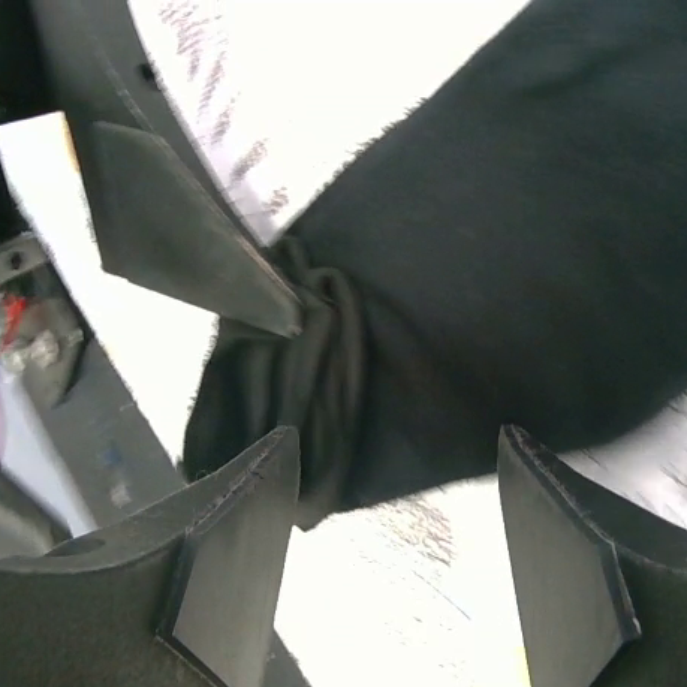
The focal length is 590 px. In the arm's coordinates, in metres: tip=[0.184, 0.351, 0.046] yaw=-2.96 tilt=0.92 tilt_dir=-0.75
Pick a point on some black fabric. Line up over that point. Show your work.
Black fabric: pixel (627, 213)
Spot straight below the gripper: (445, 422)
Gap right in the image ≈ 0.048 m
Gap up in the image ≈ 0.055 m
Image right, in the arm's axes = (cos(yaw), sin(yaw)) = (cos(-2.96), sin(-2.96)) = (-0.984, -0.181)
Image up, in the arm's axes = (-sin(yaw), cos(yaw)) = (0.181, -0.984)
Move = gap right · image right + gap up · image up = 0.048 · (-0.984, -0.181) + 0.055 · (0.181, -0.984) = (-0.037, -0.063) m
Target = tip + move = (0.184, 0.351) + (-0.037, -0.063) = (0.147, 0.288) m
Length of the move = √((-0.037)² + (-0.063)²) = 0.073 m
Lined up already (within 0.02 m)? 0.073 ≥ 0.02, so no
